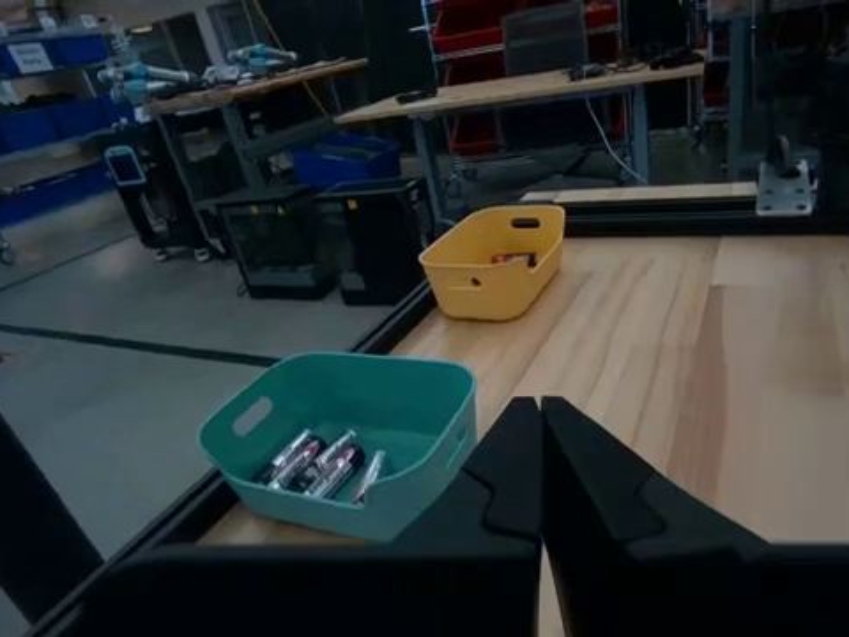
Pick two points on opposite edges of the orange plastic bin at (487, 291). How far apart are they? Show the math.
Physical span: about 13.4 cm
Opposite edges: (421, 262), (559, 262)
Span in the image = 559 - 421 = 138 px
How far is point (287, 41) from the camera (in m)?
4.525
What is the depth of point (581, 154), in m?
3.429
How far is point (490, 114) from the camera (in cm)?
349.5
